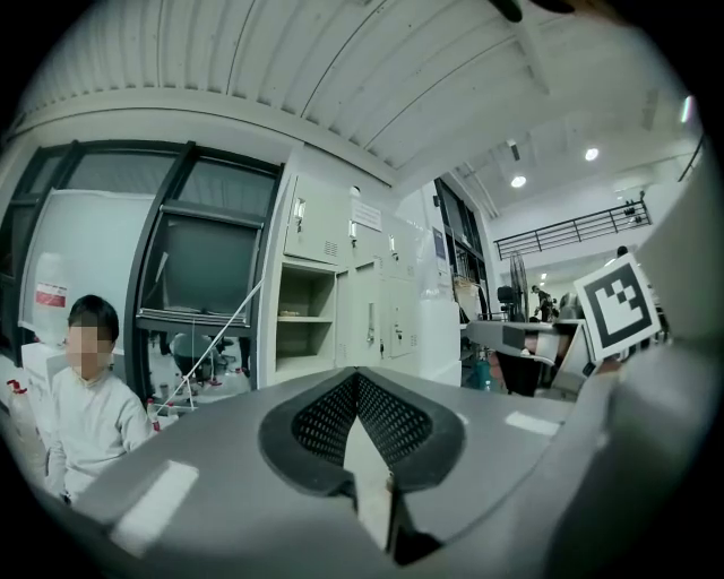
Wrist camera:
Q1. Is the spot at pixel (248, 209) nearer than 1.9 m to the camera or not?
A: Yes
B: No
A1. A

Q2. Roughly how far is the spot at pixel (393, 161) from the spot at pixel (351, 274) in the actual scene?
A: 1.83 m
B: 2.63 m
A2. A

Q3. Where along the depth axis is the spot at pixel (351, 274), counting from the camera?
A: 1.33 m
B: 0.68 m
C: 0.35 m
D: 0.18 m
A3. B

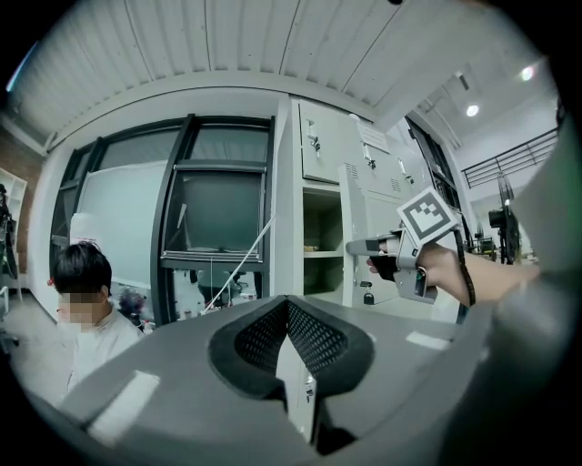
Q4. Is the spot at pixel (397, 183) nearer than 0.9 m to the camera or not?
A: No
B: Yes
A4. B

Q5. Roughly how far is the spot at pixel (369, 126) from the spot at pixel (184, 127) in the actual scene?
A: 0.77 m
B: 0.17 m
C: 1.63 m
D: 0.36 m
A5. C

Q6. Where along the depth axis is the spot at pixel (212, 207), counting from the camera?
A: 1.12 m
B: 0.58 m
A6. A

